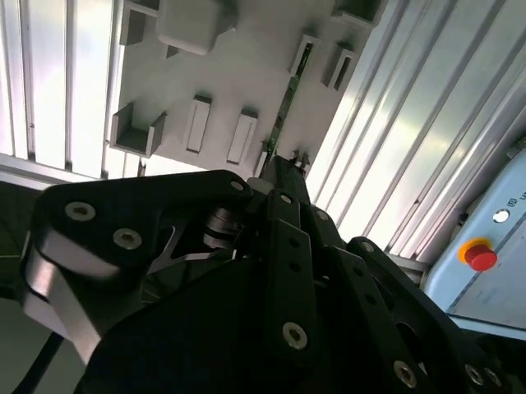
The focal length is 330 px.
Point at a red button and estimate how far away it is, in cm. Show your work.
Position in the image: (481, 258)
Opposite edges: (471, 248), (491, 268)
Apparent size = √((491 − 471)² + (268 − 248)²) = 28 px
True size ≈ 3.1 cm
Depth = focal length × true size ÷ apparent size = 330 × 3.1 ÷ 28 = 36.5 cm
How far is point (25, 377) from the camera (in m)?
1.019
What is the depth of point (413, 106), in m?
0.328
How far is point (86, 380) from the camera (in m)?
0.050
